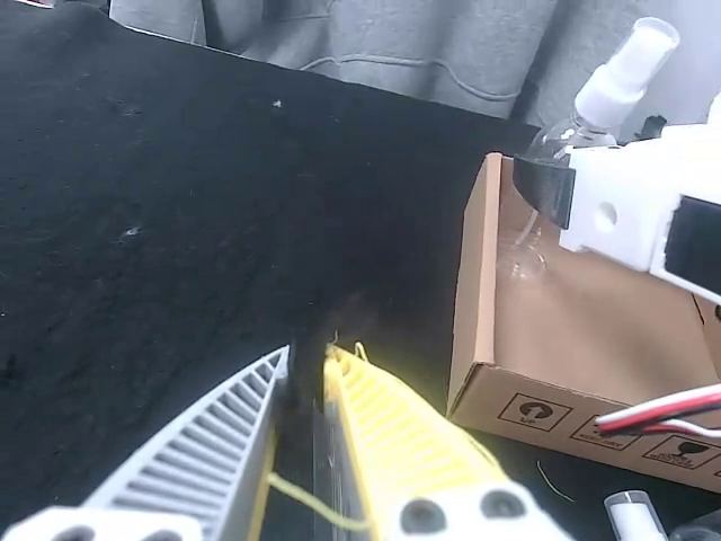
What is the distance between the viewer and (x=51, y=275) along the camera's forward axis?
263 millimetres

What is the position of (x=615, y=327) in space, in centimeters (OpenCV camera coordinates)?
(15.0, 3.5, 28.7)

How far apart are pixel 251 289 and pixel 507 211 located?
0.155 metres

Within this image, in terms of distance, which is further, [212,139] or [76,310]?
[212,139]

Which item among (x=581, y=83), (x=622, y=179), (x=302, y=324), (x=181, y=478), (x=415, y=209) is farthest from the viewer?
(x=581, y=83)

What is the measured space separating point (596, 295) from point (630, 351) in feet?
0.123

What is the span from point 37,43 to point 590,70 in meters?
0.485

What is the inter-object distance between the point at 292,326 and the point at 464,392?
9.2 centimetres

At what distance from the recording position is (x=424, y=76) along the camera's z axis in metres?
0.552

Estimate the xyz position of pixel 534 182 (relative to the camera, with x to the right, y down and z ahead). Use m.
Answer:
(0.080, -0.036, 0.220)

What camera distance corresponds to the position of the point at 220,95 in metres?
0.386

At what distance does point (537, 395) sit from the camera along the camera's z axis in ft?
0.665

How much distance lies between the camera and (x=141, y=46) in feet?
1.363

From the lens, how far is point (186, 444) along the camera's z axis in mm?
89

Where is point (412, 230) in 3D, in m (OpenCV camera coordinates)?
(0.041, -0.022, 0.319)

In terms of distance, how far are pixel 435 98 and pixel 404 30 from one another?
0.276 feet

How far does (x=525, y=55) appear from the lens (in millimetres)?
514

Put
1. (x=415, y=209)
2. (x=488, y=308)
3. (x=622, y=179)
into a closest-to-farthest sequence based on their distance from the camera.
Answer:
(x=622, y=179), (x=488, y=308), (x=415, y=209)

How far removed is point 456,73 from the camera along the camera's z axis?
540 millimetres

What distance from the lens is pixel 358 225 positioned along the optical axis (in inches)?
12.39

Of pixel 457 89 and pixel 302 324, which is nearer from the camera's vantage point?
pixel 302 324

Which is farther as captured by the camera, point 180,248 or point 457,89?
point 457,89

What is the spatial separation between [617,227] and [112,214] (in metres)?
0.257
